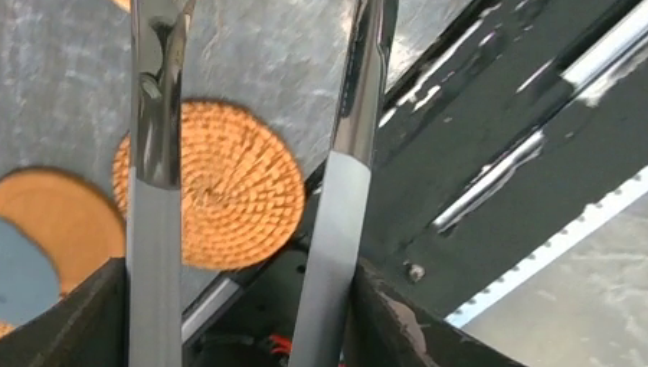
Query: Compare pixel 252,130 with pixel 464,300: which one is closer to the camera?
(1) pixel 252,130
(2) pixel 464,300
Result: 1
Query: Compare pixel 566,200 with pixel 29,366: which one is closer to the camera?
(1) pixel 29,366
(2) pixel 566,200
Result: 1
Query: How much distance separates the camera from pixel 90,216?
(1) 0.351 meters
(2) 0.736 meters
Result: 1
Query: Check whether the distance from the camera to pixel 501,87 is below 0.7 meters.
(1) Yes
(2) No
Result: 1
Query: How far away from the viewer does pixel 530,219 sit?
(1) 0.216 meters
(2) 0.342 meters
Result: 2
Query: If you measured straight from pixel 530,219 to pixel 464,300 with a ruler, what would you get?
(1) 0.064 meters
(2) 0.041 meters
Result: 1
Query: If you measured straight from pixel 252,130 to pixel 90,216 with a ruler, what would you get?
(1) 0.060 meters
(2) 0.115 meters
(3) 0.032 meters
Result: 2
